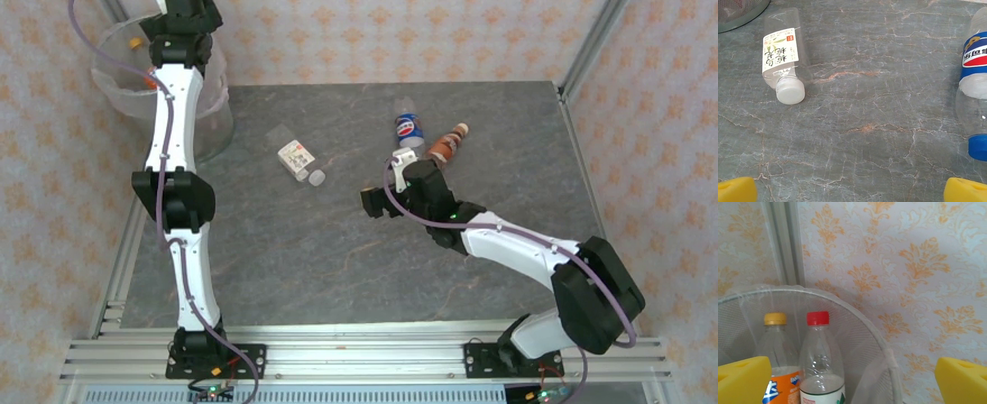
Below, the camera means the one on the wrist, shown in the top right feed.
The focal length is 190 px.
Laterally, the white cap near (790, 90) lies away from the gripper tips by 82 millimetres left.
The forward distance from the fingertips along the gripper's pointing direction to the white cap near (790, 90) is 182 millimetres.
